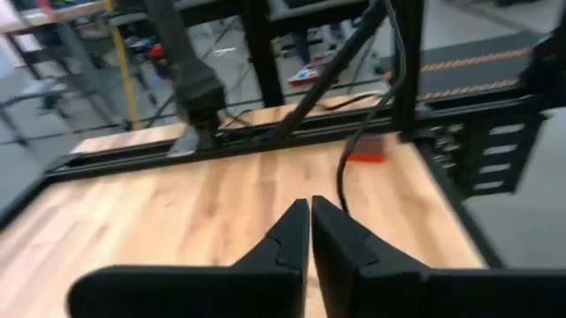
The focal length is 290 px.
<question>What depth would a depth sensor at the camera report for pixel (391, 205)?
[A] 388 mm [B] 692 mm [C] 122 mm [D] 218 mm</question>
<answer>A</answer>
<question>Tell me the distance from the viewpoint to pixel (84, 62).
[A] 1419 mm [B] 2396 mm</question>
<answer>B</answer>
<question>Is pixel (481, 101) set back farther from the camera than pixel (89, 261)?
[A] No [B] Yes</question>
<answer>B</answer>
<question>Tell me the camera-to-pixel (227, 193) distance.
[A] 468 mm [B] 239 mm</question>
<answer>A</answer>
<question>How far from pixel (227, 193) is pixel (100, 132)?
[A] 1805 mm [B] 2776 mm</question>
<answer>B</answer>
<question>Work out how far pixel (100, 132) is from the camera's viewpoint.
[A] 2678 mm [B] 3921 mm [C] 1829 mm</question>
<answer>A</answer>
